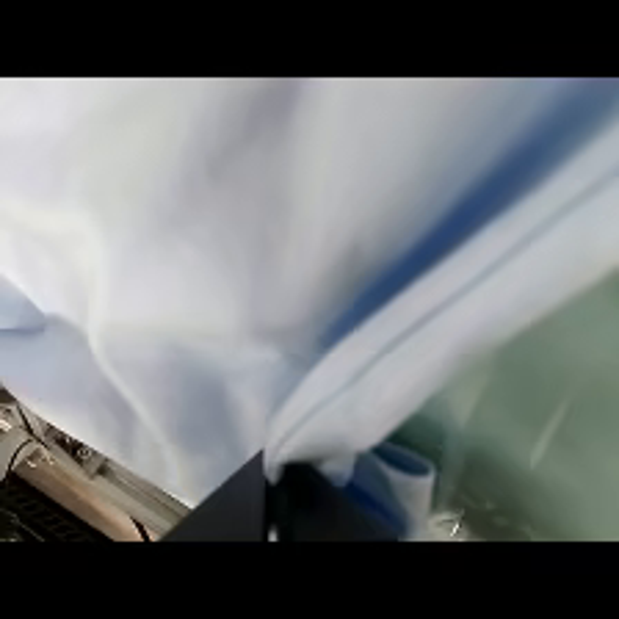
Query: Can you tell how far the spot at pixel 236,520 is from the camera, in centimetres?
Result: 14.1
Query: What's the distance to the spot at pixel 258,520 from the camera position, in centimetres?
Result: 14.3
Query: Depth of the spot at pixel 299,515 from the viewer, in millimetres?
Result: 148
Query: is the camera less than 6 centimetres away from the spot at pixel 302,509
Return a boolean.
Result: false
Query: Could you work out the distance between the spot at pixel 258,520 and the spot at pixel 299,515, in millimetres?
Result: 11
